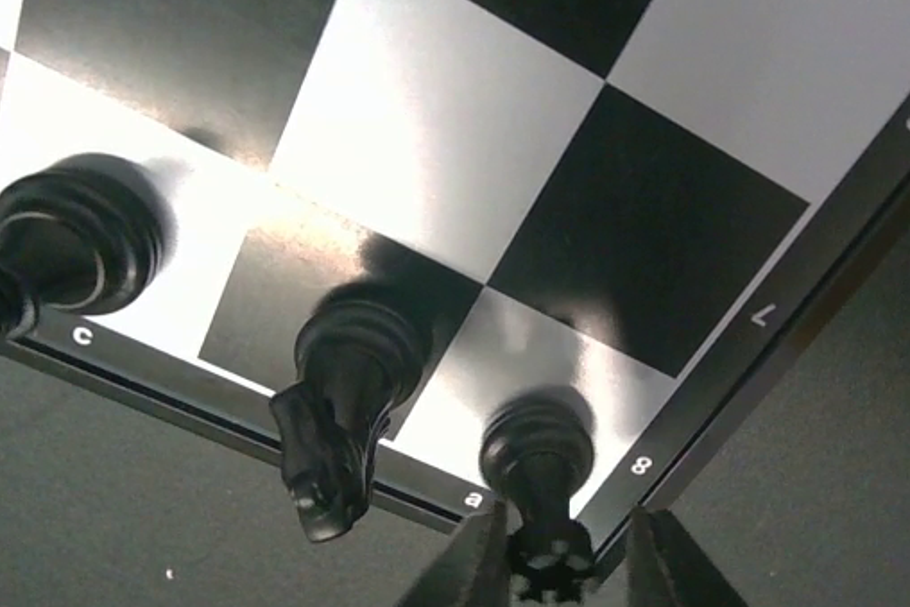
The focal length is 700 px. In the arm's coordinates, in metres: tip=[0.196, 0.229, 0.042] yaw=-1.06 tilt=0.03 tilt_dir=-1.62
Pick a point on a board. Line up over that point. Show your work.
Board: at (450, 104)
Spot straight below the gripper: (568, 546)
Gap right in the image ≈ -0.013 m
Gap up in the image ≈ 0.056 m
Image right, in the arm's axes = (cos(yaw), sin(yaw)) = (cos(-1.06), sin(-1.06)) = (0.489, -0.872)
Image up, in the arm's axes = (-sin(yaw), cos(yaw)) = (0.872, 0.489)
Move = gap right × image right + gap up × image up = -0.013 × (0.489, -0.872) + 0.056 × (0.872, 0.489) = (0.042, 0.039) m
Goal = tip + move = (0.196, 0.229) + (0.042, 0.039) = (0.238, 0.268) m
Length of the move = √(0.042² + 0.039²) = 0.057 m
Lined up already (within 0.02 m)? 0.057 ≥ 0.02, so no
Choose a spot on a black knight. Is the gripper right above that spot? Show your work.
Black knight: at (341, 409)
Spot straight below the gripper: (568, 546)
Gap right in the image ≈ -0.027 m
Gap up in the image ≈ 0.023 m
Image right, in the arm's axes = (cos(yaw), sin(yaw)) = (cos(-1.06), sin(-1.06)) = (0.489, -0.872)
Image up, in the arm's axes = (-sin(yaw), cos(yaw)) = (0.872, 0.489)
Move = gap right × image right + gap up × image up = -0.027 × (0.489, -0.872) + 0.023 × (0.872, 0.489) = (0.007, 0.035) m
Goal = tip + move = (0.196, 0.229) + (0.007, 0.035) = (0.203, 0.264) m
Length of the move = √(0.007² + 0.035²) = 0.036 m
Lined up (within 0.02 m)? 0.036 ≥ 0.02, so no
